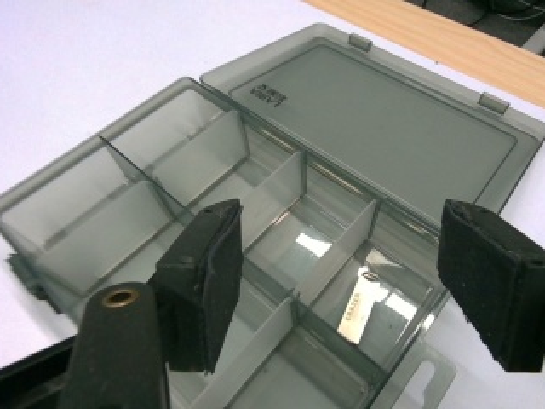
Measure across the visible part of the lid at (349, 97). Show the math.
True size ≈ 19.7 cm
Opposite edges: (261, 49), (513, 186)
Size in pixels = sqrt((513 - 261)^2 + (186 - 49)^2) = 287 px
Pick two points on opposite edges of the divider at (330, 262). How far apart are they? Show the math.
True size ≈ 5.8 cm
Opposite edges: (299, 300), (375, 210)
Size in pixels = sqrt((375 - 299)^2 + (300 - 210)^2) = 118 px
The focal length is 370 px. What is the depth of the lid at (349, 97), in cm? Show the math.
Distance from the camera = focal length * true size / size in pixels = 370 * 19.7 / 287 = 25.4 cm
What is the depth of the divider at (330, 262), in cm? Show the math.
Distance from the camera = focal length * true size / size in pixels = 370 * 5.8 / 118 = 18.2 cm
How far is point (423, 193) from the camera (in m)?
0.22
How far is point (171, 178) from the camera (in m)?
0.20
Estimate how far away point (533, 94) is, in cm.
30.2
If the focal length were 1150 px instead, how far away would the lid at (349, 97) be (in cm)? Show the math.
Distance from the camera = focal length * true size / size in pixels = 1150 * 19.7 / 287 = 78.9 cm
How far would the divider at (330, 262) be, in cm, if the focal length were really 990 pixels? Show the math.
Distance from the camera = focal length * true size / size in pixels = 990 * 5.8 / 118 = 48.7 cm
